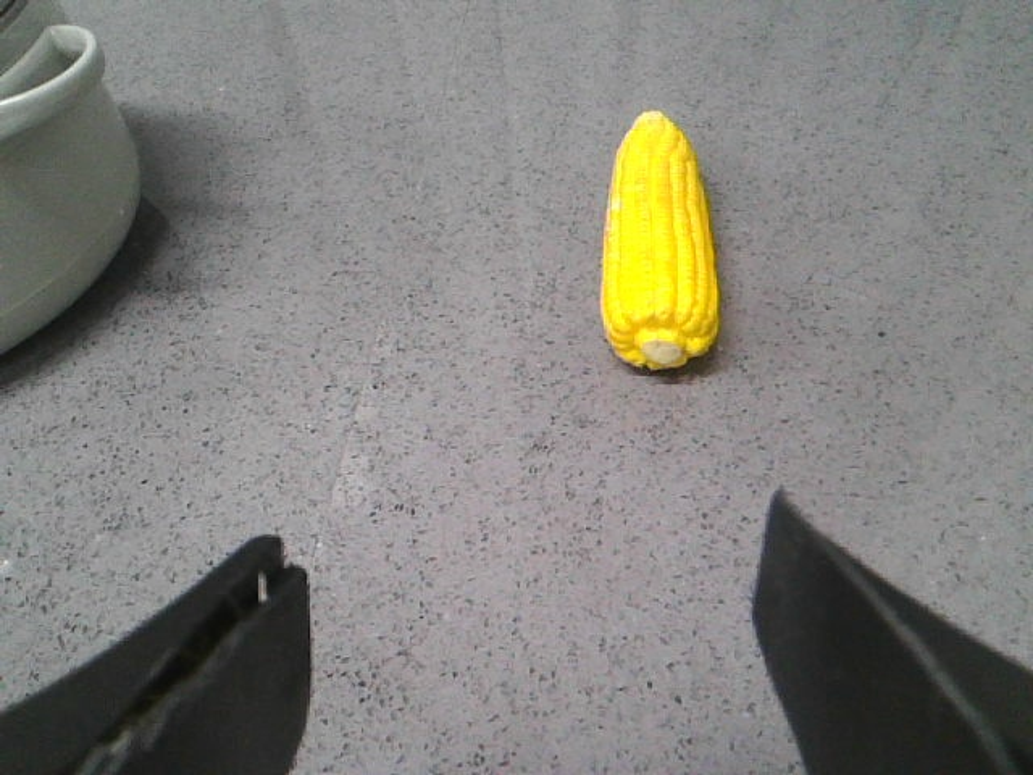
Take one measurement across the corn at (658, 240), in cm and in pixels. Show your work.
Physical size: about 4.8 cm
Endpoints: (604, 240), (710, 240)
Size in the image = 710 - 604 = 106 px
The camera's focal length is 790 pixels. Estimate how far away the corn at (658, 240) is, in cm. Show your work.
Depth = focal length * physical size / size in the image = 790 * 4.8 / 106 = 35.8 cm
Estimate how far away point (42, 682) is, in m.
0.282
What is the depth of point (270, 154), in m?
0.495
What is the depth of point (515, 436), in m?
0.343
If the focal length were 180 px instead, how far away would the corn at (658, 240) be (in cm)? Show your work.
Depth = focal length * physical size / size in the image = 180 * 4.8 / 106 = 8.2 cm
